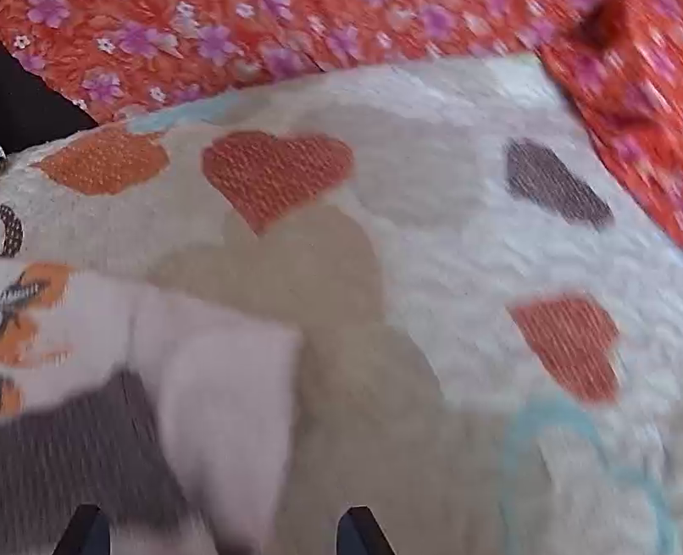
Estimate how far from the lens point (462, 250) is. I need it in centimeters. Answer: Approximately 25.7 centimeters
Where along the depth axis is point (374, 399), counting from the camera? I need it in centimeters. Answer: Approximately 20.3 centimeters
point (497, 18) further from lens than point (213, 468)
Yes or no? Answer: Yes
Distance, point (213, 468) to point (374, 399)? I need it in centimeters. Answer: Approximately 7.4 centimeters
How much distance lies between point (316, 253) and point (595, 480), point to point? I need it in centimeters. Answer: Approximately 16.1 centimeters
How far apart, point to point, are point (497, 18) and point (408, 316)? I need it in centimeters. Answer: Approximately 32.2 centimeters
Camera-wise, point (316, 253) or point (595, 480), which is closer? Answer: Point (595, 480)
